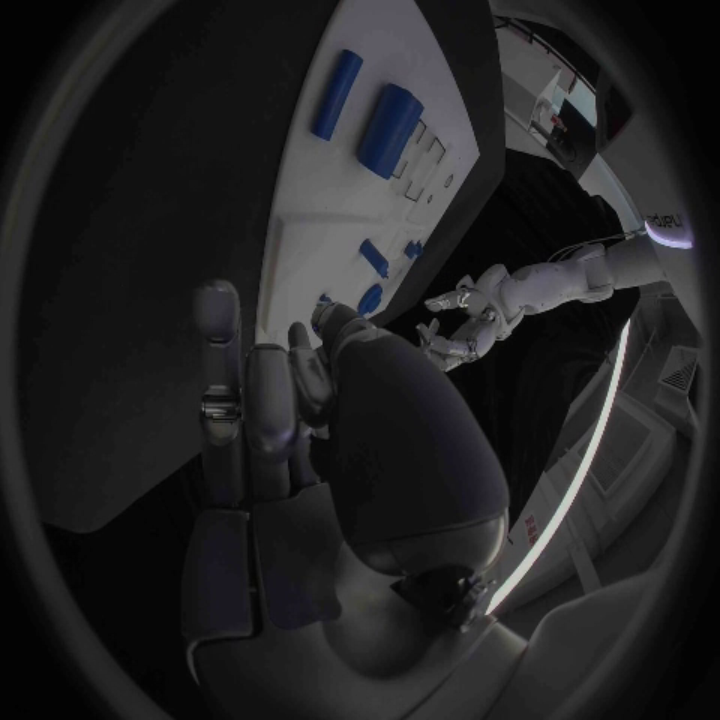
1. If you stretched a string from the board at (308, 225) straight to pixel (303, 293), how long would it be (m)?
0.069m.
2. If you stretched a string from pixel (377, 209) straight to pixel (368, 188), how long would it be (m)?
0.037m.
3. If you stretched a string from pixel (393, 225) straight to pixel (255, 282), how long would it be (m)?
0.201m.
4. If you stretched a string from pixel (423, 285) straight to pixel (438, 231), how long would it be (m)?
0.322m.
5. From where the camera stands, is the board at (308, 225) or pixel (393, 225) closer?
The board at (308, 225).
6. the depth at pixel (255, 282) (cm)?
17.6cm.
